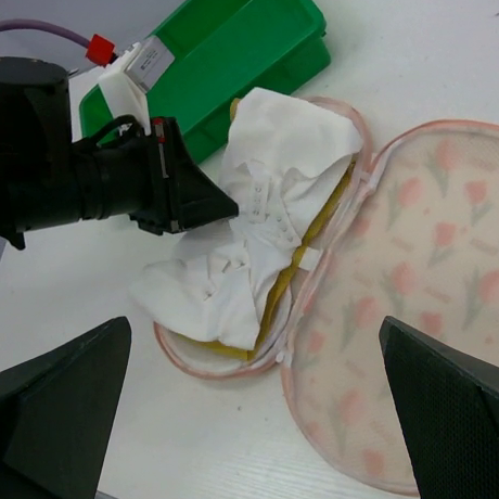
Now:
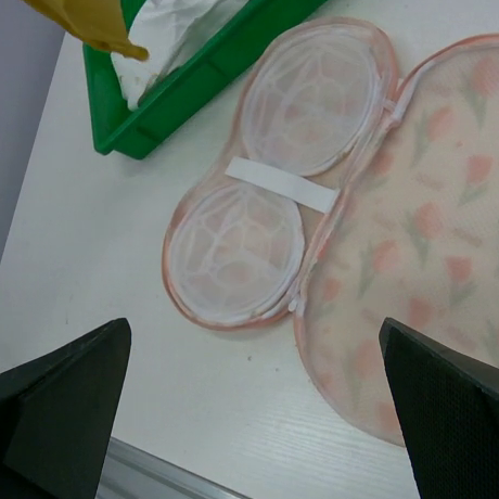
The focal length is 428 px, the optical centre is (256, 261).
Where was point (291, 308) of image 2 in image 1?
[278, 359]
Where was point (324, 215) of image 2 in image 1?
[309, 273]
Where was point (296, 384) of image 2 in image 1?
[284, 433]
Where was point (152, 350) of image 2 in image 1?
[141, 401]
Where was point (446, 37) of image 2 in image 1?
[412, 119]
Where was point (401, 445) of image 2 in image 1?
[387, 489]
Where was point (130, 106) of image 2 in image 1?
hidden
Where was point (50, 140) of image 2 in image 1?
hidden
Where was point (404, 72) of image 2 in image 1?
[376, 147]
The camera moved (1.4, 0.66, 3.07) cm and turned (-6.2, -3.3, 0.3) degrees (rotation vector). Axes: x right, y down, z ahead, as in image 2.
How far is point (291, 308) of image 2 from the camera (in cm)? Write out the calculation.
Match in image 1: (278, 359)
Lens distortion: small
Without the rotation = (278, 359) rotated by (6.2, 3.3, -0.3) degrees = (303, 311)
Parallax in x = 303 − 291 = 12 px
Pixels from centre = 303 − 256 = 47 px
Depth = (focal length × move right − pixels from centre × move ahead) ÷ parallax = (428 × 1.4 − 47 × 3.07) ÷ 12 = (599.2 − 144.29) ÷ 12 = 454.91 ÷ 12 = 37.9 cm
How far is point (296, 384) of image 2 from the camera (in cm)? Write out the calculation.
Match in image 1: (284, 433)
Lens distortion: small
Without the rotation = (284, 433) rotated by (6.2, 3.3, -0.3) degrees = (308, 382)
Parallax in x = 308 − 296 = 12 px
Pixels from centre = 308 − 256 = 52 px
Depth = (focal length × move right − pixels from centre × move ahead) ÷ parallax = (428 × 1.4 − 52 × 3.07) ÷ 12 = (599.2 − 159.64) ÷ 12 = 439.56 ÷ 12 = 36.6 cm
